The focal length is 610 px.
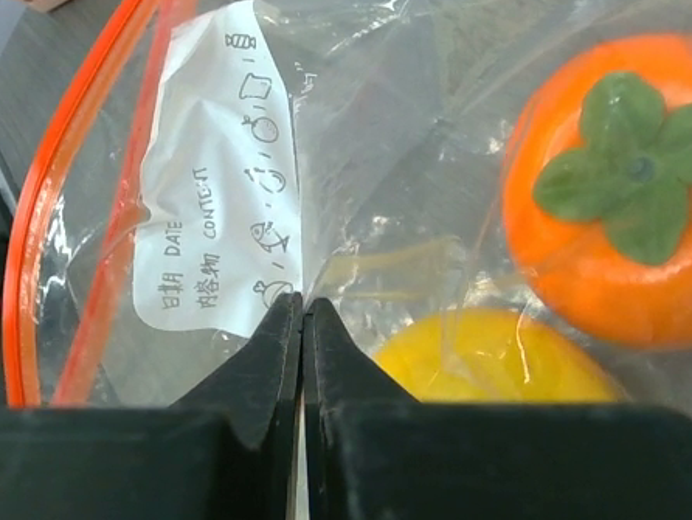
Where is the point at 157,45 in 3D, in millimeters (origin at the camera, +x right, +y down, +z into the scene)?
(-60, -68, 187)

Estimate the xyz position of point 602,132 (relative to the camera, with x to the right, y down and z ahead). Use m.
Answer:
(0.070, -0.035, 0.168)

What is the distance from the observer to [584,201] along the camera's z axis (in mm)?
171

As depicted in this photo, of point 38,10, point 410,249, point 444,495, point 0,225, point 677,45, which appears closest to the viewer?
point 444,495

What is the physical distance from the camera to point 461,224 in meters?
0.241

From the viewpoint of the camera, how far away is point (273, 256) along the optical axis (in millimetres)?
176

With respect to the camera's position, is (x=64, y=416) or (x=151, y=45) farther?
(x=151, y=45)

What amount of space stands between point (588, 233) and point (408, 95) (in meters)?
0.108

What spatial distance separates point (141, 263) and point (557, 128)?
4.99 inches

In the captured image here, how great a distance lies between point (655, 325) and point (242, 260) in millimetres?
115

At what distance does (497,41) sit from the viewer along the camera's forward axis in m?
0.253

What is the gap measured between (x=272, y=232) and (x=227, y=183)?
0.020 meters

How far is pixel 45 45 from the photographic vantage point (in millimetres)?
542

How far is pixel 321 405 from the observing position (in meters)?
0.080

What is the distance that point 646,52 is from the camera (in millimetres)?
172

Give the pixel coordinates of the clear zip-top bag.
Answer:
(227, 89)

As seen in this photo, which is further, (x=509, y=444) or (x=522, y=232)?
(x=522, y=232)

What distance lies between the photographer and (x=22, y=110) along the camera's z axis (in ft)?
1.780
